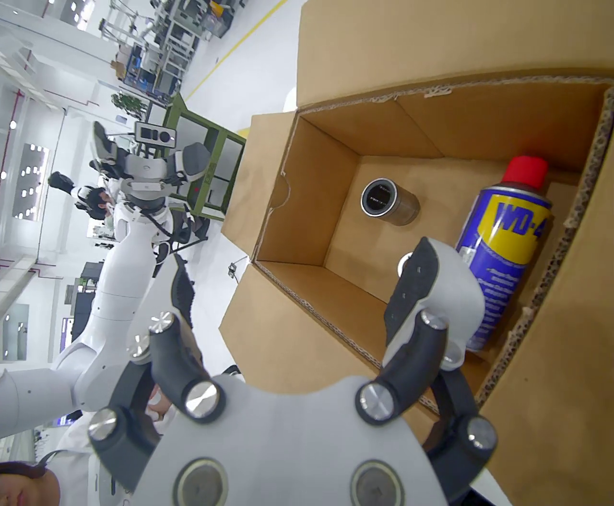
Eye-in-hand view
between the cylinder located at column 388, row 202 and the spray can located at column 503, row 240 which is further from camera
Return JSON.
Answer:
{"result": "cylinder"}
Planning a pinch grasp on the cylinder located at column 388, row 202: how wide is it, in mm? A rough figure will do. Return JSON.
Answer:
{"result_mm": 47}
